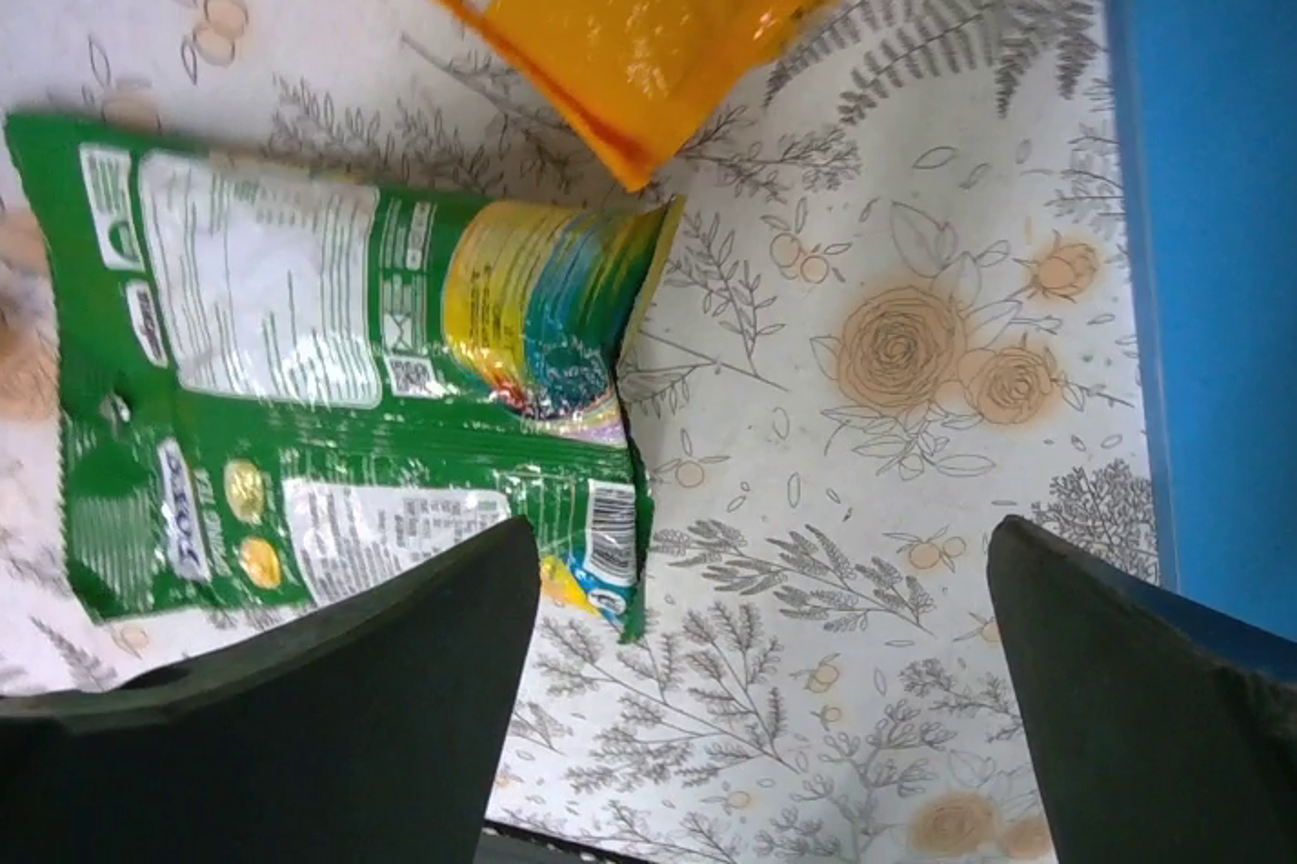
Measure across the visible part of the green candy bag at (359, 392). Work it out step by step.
Actual span ≈ 15.5 cm
Opposite edges: (60, 365), (622, 417)
Span in pixels = sqrt((622 - 60)^2 + (417 - 365)^2) = 564 px
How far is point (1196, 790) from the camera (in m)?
0.077
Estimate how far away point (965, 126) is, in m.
0.221
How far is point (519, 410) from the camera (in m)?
0.198
